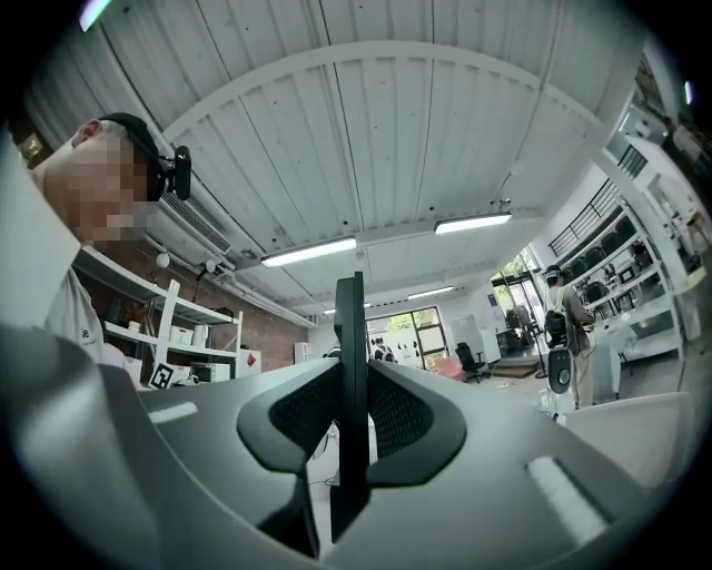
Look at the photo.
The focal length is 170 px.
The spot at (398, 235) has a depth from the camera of 7.0 ft.
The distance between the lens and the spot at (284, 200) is 5.4 ft.
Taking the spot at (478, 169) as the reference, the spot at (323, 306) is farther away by 9.4 ft.
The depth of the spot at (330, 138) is 3.8 ft.
